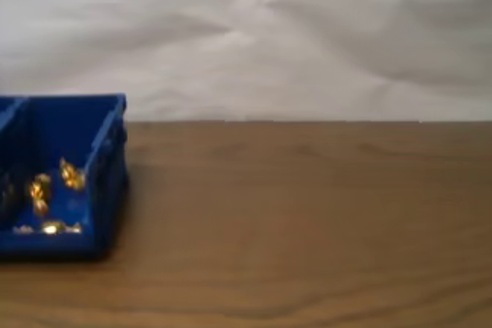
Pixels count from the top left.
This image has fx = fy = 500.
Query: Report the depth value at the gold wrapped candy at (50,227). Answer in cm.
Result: Looks like 40.3cm.
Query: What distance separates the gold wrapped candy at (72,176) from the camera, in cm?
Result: The camera is 47.1cm from the gold wrapped candy at (72,176).
